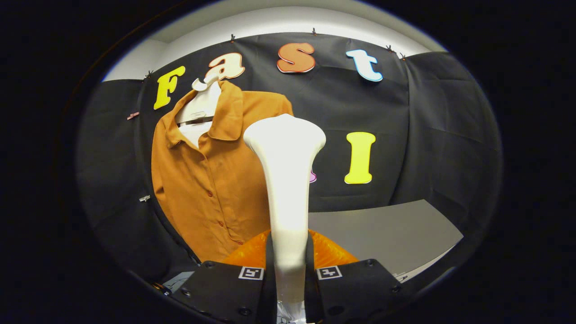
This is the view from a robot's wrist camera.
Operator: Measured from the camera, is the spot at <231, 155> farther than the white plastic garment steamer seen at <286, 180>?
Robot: yes
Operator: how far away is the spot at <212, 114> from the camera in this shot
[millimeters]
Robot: 269 mm.
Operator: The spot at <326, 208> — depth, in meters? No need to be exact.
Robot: Estimated at 0.84 m.
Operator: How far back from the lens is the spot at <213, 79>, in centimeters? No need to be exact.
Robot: About 25 cm.
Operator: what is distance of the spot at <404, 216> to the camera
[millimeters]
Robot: I'd say 338 mm.
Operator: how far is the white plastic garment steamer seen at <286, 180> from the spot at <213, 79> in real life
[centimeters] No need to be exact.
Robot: That's roughly 34 cm.
